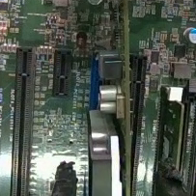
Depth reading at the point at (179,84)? 22 cm
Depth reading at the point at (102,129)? 16 cm
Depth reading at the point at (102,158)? 15 cm
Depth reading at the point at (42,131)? 22 cm
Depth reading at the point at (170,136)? 20 cm
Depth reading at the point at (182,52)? 21 cm
